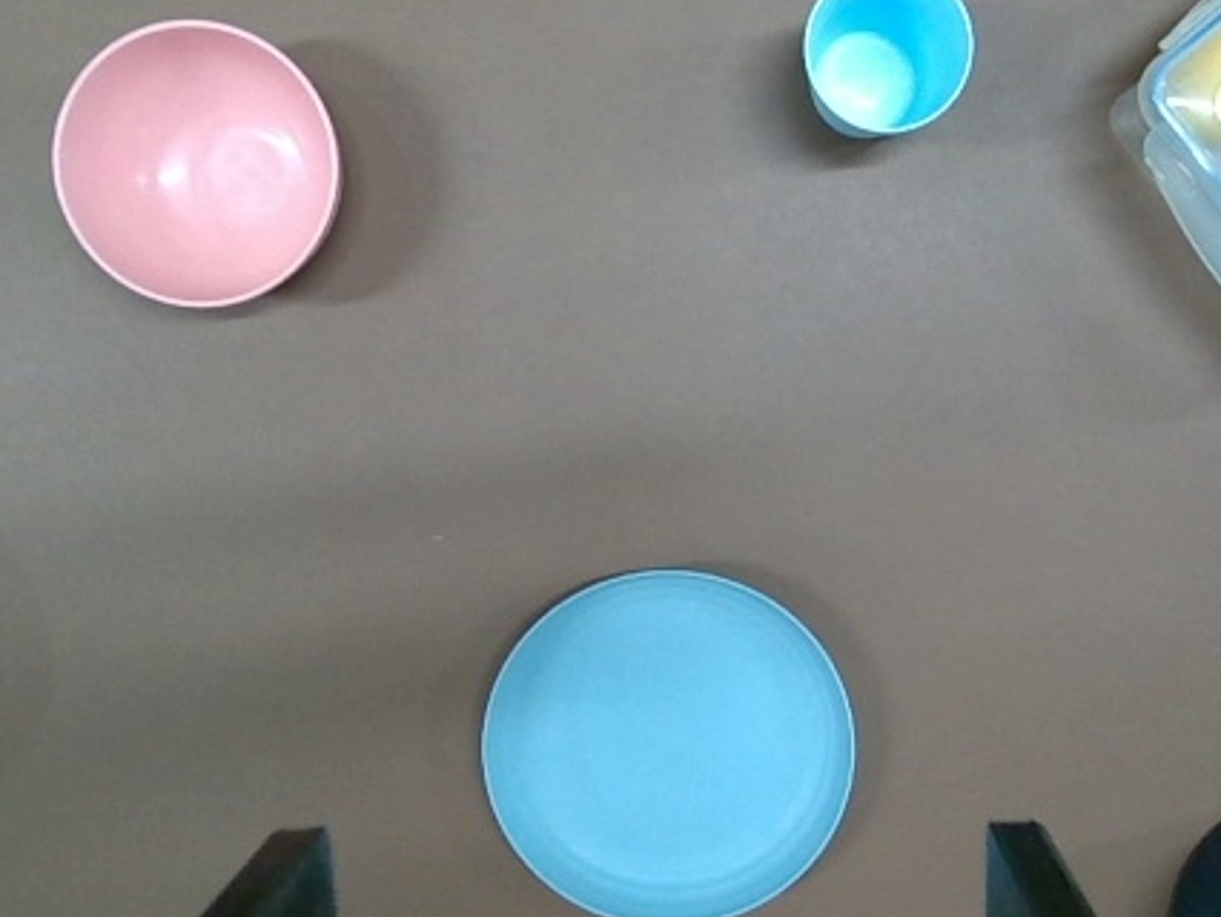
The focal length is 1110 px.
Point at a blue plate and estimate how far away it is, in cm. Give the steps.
Pixel: (669, 749)
Edges: (482, 749), (852, 749)
Apparent size = 852 − 482 = 370 px
Real size ≈ 20.0 cm
Depth = focal length × real size ÷ apparent size = 1110 × 20.0 ÷ 370 = 60.0 cm
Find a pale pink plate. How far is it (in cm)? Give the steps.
Pixel: (199, 167)
Edges: (98, 261), (294, 64)
Apparent size = √((294 − 98)² + (261 − 64)²) = 278 px
Real size ≈ 13.6 cm
Depth = focal length × real size ÷ apparent size = 1110 × 13.6 ÷ 278 = 54.3 cm
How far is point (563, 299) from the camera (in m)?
0.586
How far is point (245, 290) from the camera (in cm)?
55.0
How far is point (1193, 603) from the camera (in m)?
0.610
